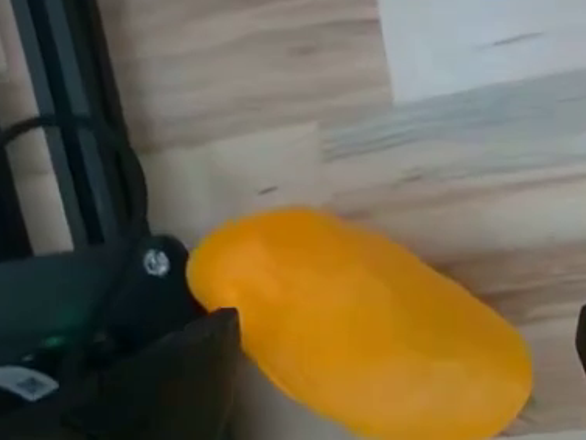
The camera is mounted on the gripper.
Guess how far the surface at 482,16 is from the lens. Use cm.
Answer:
About 17.4 centimeters
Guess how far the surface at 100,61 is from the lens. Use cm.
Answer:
About 20.7 centimeters
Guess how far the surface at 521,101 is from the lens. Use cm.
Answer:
About 17.4 centimeters
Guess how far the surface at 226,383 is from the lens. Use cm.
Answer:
About 10.0 centimeters
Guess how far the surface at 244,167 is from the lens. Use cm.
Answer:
About 20.3 centimeters
